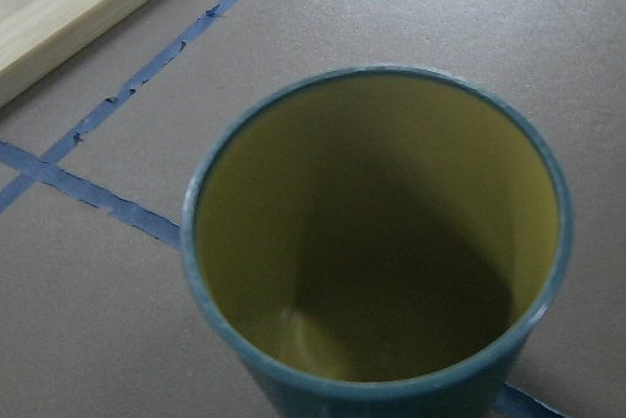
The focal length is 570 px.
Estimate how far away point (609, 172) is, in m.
0.247
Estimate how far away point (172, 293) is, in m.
0.213
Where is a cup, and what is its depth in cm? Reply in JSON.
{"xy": [376, 228], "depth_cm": 19.2}
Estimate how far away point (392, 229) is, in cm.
19.2
